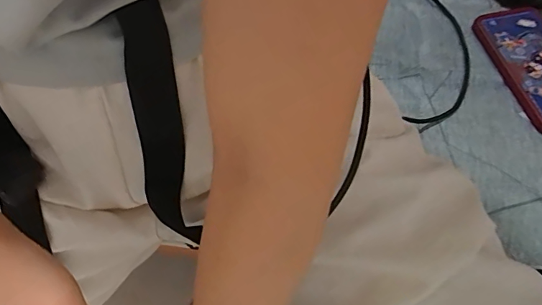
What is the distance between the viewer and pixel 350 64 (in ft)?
0.535

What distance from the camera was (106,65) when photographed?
0.266 m

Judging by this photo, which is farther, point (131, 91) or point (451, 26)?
point (451, 26)

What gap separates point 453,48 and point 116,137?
402mm

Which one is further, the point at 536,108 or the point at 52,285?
the point at 536,108

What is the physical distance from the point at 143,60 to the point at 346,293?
0.708 ft

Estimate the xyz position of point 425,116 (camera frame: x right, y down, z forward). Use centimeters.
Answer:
(16.6, -4.0, 47.4)

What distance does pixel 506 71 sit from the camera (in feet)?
1.587

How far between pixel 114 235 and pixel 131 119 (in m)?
0.107

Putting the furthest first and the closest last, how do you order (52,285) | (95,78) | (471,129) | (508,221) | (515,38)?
1. (515,38)
2. (471,129)
3. (508,221)
4. (95,78)
5. (52,285)

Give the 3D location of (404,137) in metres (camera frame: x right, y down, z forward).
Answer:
(0.107, -0.012, 0.353)

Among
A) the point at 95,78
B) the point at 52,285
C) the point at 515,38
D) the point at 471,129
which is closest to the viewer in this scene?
the point at 52,285

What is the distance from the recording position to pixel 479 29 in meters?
0.514

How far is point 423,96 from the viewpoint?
0.480 meters

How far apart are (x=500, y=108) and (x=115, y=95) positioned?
0.400m

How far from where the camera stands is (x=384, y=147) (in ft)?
1.134

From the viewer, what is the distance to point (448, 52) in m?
0.510

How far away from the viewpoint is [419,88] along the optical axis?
485 mm

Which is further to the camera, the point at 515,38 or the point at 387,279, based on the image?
the point at 515,38

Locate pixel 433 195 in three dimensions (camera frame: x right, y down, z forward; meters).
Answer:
(0.121, 0.032, 0.330)

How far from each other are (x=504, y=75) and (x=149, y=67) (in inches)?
15.65

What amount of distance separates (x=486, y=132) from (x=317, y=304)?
10.23 inches

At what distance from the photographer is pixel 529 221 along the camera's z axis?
416 millimetres
